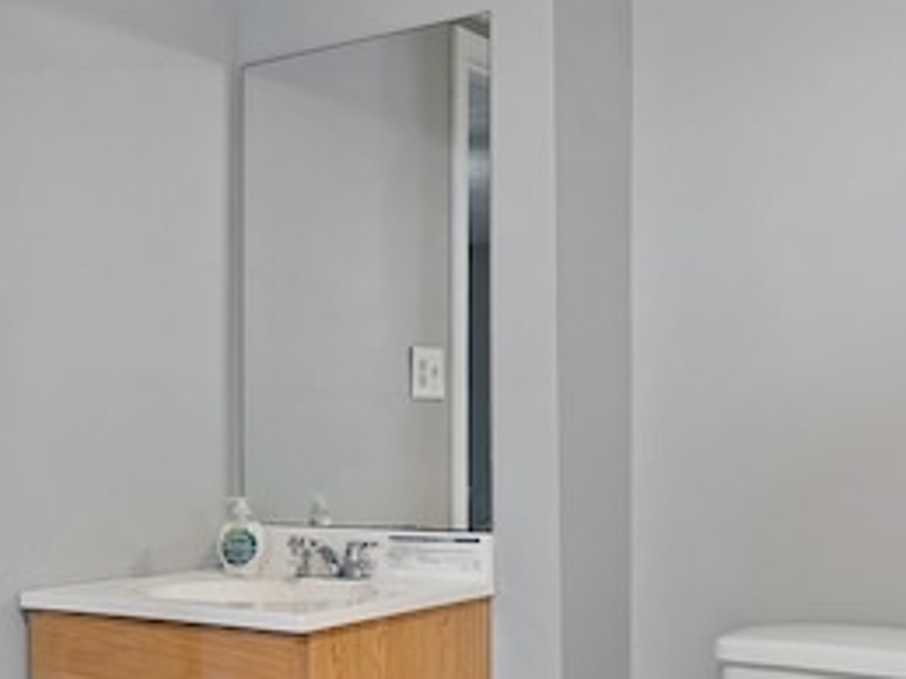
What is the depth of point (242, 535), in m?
2.658
